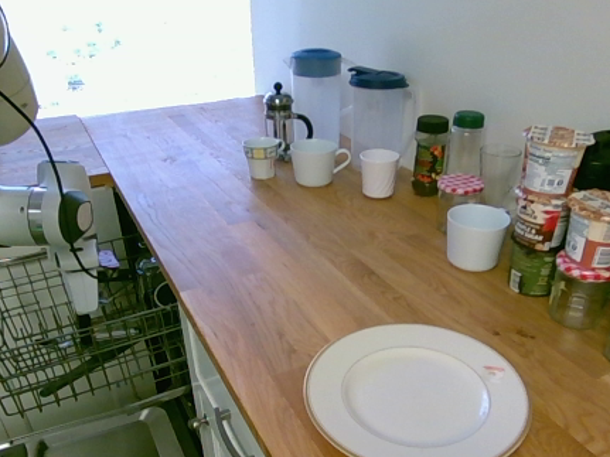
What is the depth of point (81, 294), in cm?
94.8
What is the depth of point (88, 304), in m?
0.96
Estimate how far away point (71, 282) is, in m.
0.94
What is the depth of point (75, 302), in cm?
94.7
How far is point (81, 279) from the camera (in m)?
0.94
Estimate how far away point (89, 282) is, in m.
0.95
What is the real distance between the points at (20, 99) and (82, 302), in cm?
37.4
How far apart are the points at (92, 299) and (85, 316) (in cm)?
10.4
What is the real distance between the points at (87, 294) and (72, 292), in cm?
2.3
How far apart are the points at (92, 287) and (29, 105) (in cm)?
34.4
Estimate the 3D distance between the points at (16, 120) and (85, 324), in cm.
46.0
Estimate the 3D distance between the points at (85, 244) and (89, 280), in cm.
7.4
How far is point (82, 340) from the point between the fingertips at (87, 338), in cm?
1.3
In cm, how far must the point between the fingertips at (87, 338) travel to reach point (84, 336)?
1.7
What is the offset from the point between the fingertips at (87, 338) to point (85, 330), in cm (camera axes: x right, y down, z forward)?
0.6, -1.8, -2.1
